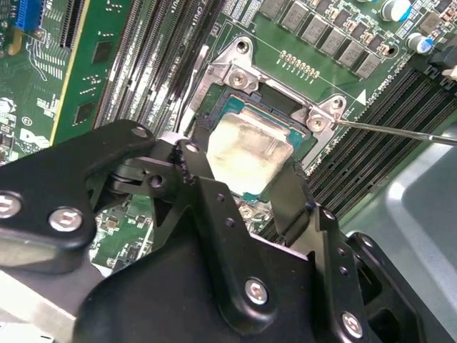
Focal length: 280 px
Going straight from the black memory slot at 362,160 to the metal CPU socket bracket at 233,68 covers 3.6 inches.
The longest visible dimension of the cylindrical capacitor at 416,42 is 0.4 inches.
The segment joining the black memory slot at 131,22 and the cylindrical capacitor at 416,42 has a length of 4.9 inches.
